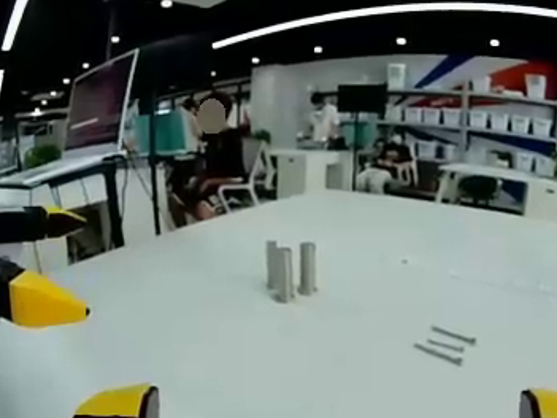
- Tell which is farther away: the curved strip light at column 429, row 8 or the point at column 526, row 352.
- That's the curved strip light at column 429, row 8.
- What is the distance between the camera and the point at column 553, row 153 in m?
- About 3.84 metres from the camera.
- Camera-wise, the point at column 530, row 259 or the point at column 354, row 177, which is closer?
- That would be the point at column 530, row 259.
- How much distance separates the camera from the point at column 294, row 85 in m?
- Roughly 6.35 metres from the viewpoint.
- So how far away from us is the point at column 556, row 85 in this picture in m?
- 3.76 metres, roughly.
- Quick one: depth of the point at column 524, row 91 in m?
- Roughly 4.14 metres from the viewpoint.
